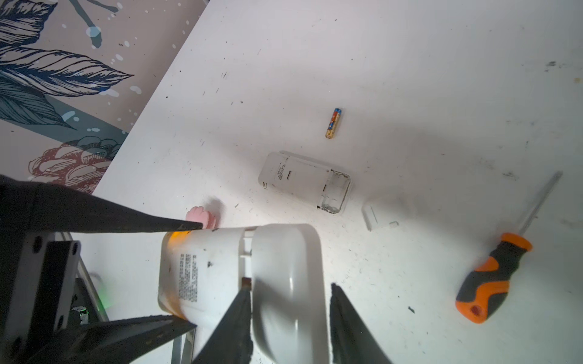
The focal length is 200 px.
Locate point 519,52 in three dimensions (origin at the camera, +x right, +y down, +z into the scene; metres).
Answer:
(0.258, -0.134, 0.231)

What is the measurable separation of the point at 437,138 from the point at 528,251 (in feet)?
0.412

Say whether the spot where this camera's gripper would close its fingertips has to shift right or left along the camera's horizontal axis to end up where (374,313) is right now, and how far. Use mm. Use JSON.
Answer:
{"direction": "right", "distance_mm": 89}

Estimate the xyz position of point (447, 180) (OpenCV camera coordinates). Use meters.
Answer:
(0.171, 0.002, 0.222)

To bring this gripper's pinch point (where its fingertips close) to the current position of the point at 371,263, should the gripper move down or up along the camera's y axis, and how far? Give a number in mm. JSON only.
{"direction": "down", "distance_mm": 38}

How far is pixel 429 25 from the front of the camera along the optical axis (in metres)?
0.285

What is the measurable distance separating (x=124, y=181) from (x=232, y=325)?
1.826 feet

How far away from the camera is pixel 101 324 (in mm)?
130

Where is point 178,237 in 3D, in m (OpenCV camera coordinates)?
(-0.079, 0.038, 0.144)

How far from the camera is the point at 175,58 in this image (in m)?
0.559

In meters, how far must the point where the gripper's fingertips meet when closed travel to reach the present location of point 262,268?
0.017

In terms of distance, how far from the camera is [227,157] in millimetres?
367

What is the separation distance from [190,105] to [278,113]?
0.797 ft

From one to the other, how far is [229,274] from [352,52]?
34.6 cm

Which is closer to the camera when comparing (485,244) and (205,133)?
(485,244)

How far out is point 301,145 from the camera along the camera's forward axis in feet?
1.021

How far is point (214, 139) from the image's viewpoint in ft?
1.300

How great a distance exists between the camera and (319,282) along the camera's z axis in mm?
88

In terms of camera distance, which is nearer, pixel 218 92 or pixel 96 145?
pixel 218 92

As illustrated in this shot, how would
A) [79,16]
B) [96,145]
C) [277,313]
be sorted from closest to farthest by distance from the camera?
[277,313] → [79,16] → [96,145]

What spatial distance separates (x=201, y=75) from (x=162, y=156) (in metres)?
0.198

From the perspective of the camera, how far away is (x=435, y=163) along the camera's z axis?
23.2cm

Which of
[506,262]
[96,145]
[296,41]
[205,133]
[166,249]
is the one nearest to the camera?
[166,249]

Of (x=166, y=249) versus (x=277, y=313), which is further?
(x=166, y=249)

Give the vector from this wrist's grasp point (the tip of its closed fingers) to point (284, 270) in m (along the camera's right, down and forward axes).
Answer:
(-0.002, -0.014, -0.007)

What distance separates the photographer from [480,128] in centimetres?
22.4

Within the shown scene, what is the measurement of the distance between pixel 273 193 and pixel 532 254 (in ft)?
0.898
